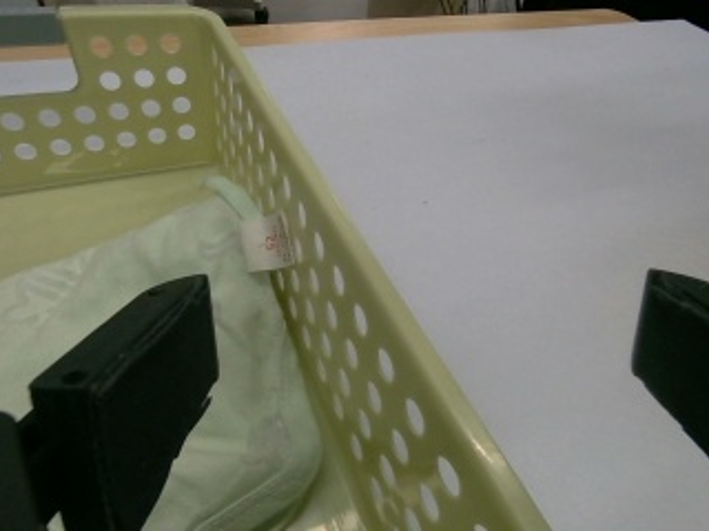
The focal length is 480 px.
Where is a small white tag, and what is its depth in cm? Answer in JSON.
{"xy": [269, 253], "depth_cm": 18.1}
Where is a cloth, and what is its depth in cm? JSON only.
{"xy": [244, 467], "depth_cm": 14.3}
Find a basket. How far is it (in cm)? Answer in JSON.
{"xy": [167, 118], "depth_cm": 24.9}
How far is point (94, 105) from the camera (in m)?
0.231
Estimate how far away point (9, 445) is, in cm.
5.7
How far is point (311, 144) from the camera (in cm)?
30.5
